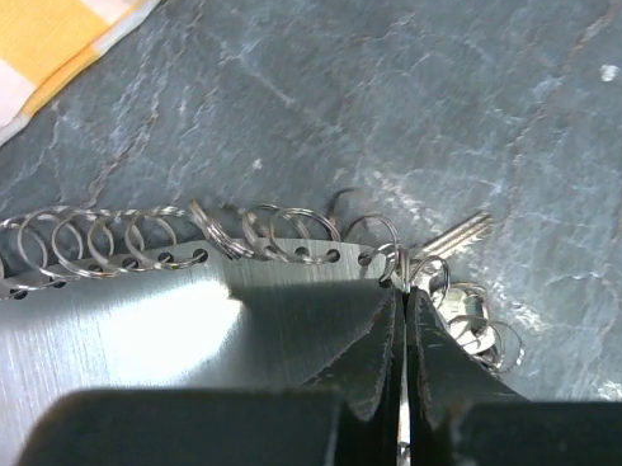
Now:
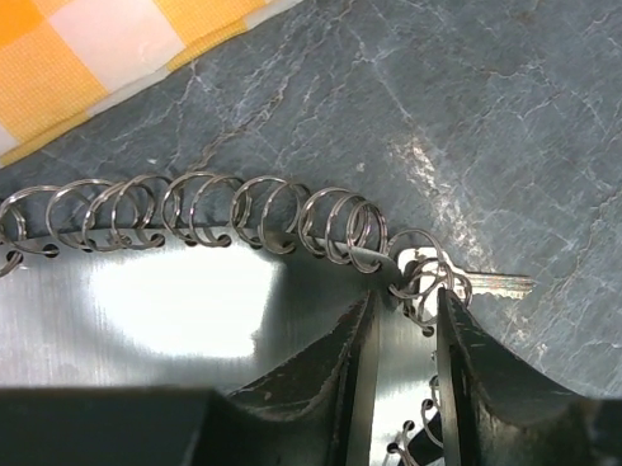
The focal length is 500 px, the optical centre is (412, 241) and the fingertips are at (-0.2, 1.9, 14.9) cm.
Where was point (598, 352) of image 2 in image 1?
[562, 288]
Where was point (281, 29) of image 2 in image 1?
[137, 50]
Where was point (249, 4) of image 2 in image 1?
[92, 29]
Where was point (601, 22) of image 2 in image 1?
out of view
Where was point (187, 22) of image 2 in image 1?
[30, 61]
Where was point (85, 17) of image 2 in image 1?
out of view
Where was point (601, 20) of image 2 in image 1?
out of view
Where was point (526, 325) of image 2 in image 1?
[477, 280]
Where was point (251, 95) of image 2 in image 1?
[125, 121]
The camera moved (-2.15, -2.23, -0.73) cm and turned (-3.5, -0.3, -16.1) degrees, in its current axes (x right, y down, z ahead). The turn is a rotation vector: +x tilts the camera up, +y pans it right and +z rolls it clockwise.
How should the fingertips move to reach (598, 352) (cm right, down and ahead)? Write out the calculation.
In image 1: (562, 288)
Lens distortion: small
With the camera's turn undone = (562, 288) rotated by (3.5, 0.3, 16.1) degrees = (549, 298)
Shift in y = 298 − 352 = -54 px
Pixels from centre = 298 − 241 = 57 px
Depth = (focal length × move down − pixels from centre × move ahead) ÷ shift = (500 × (-2.23) − 57 × (-0.73)) ÷ (-54) = (-1115 − (-41.61)) ÷ (-54) = -1073.39 ÷ (-54) = 19.9 cm
Right of the camera = (x − centre x) × depth ÷ focal length = (598 − 412) × 19.9 ÷ 500 = 7.4 cm
Down from the camera = (y − centre y) × depth ÷ focal length = (352 − 241) × 19.9 ÷ 500 = 4.4 cm
From the fingertips = (right, down, depth) − fingertips = (7.4, 4.4, 19.9) − (-0.2, 1.9, 14.9) = (7.6, 2.5, 5.0) cm
Between the fingers? no
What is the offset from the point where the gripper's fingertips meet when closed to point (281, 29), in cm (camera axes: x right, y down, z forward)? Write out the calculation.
In image 1: (137, 50)
Lens distortion: small
With the camera's turn undone = (137, 50) rotated by (3.5, 0.3, 16.1) degrees = (202, -56)
Shift in y = -56 − 29 = -85 px
Pixels from centre = -56 − 241 = -297 px
Depth = (focal length × move down − pixels from centre × move ahead) ÷ shift = (500 × (-2.23) − (-297) × (-0.73)) ÷ (-85) = (-1115 − 216.81) ÷ (-85) = -1331.81 ÷ (-85) = 15.7 cm
Right of the camera = (x − centre x) × depth ÷ focal length = (281 − 412) × 15.7 ÷ 500 = -4.1 cm
Down from the camera = (y − centre y) × depth ÷ focal length = (29 − 241) × 15.7 ÷ 500 = -6.7 cm
From the fingertips = (right, down, depth) − fingertips = (-4.1, -6.7, 15.7) − (-0.2, 1.9, 14.9) = (-3.9, -8.6, 0.8) cm
Between the fingers? no
